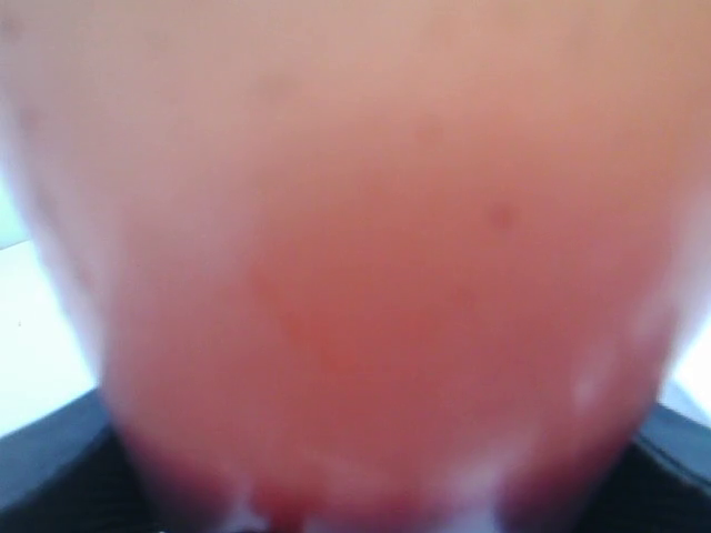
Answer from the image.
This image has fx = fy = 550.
distance camera to the spot at pixel (699, 381): 28.7 cm.
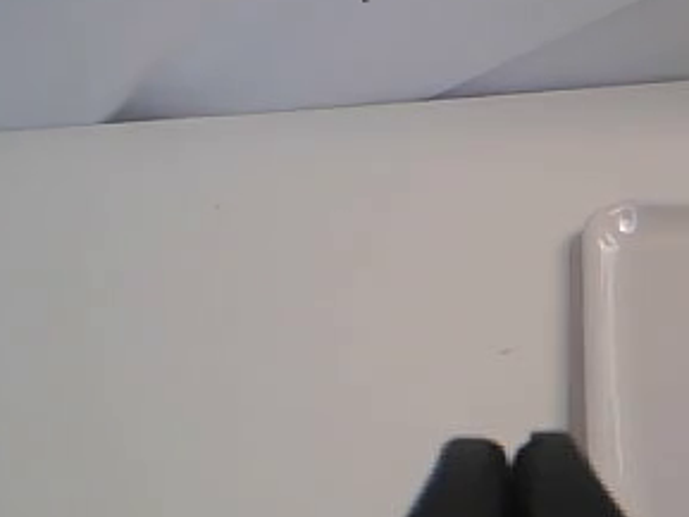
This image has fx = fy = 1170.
distance camera to the spot at pixel (599, 384): 44.8 cm.
